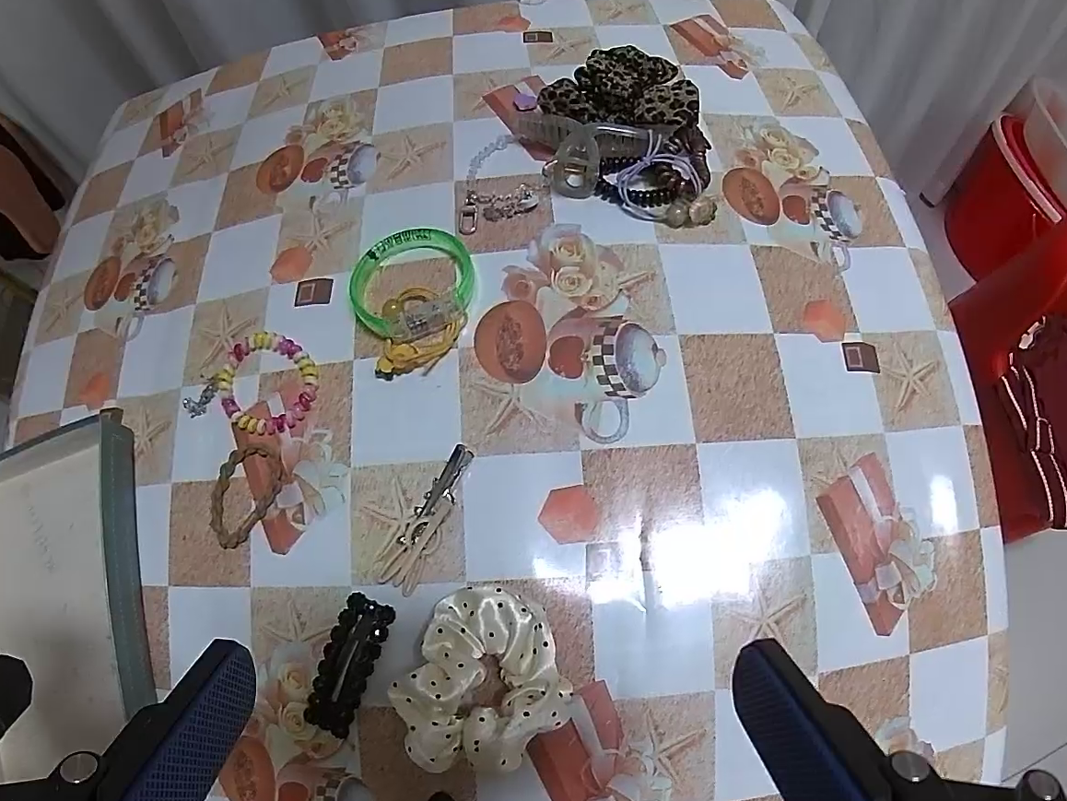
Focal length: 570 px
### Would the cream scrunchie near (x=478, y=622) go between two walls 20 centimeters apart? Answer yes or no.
Yes

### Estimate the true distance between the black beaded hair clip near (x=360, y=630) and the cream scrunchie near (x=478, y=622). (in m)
0.066 meters

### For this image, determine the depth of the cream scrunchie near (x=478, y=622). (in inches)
10.8 inches

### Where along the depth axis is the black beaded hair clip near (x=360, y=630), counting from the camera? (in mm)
290 millimeters

